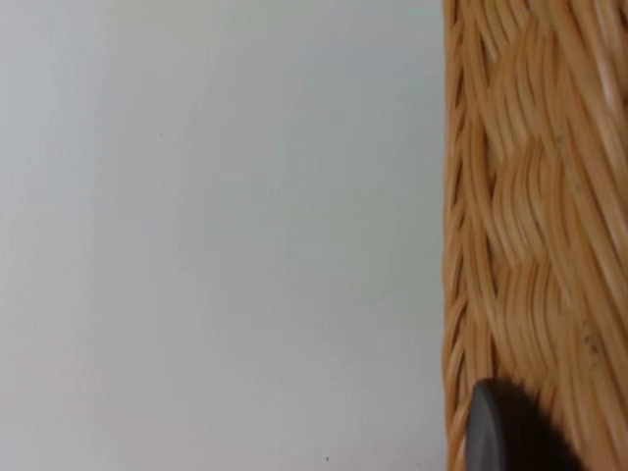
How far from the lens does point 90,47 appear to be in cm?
21.2

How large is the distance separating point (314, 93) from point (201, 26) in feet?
0.16

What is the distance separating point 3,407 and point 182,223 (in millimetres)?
80

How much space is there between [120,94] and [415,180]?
11.7 centimetres

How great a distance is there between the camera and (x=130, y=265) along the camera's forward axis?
0.21 m

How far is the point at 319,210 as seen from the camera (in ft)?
0.76

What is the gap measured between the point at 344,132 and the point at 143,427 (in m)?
0.13

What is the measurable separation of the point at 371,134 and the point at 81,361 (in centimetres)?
13.6

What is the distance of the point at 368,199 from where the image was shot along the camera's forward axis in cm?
23.8

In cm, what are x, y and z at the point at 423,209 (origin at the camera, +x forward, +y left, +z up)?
(24.5, -4.3, 1.5)

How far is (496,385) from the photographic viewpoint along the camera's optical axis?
4.46 inches

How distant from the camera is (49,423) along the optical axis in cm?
19.0

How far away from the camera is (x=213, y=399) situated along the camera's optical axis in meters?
0.21

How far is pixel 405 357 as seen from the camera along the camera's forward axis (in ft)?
0.76

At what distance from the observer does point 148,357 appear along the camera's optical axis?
0.20 metres

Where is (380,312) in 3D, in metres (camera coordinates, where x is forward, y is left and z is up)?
(0.232, -0.024, -0.026)

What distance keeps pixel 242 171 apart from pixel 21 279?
0.08m

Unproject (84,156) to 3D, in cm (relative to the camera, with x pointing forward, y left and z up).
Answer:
(20.6, 7.9, 3.1)
